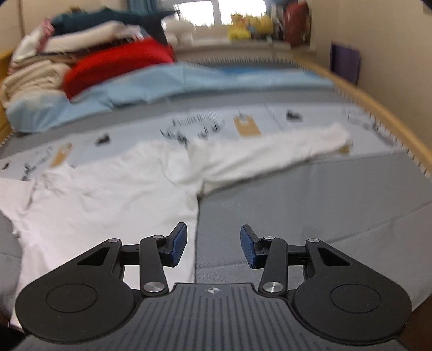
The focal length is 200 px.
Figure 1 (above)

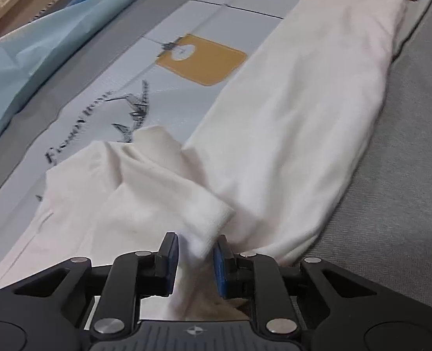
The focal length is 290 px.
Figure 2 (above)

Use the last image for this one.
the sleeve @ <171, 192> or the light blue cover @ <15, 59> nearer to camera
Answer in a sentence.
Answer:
Of the sleeve @ <171, 192> and the light blue cover @ <15, 59>, the lower depth value goes to the sleeve.
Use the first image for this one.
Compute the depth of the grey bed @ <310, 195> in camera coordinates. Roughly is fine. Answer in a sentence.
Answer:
The grey bed @ <310, 195> appears at a camera distance of 0.35 metres.
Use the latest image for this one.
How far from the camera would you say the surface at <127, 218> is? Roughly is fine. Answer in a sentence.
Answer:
The estimated depth of the surface at <127, 218> from the camera is 0.17 metres.
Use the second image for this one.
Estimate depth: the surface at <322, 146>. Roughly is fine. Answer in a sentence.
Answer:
The distance between the lens and the surface at <322, 146> is 0.20 metres.
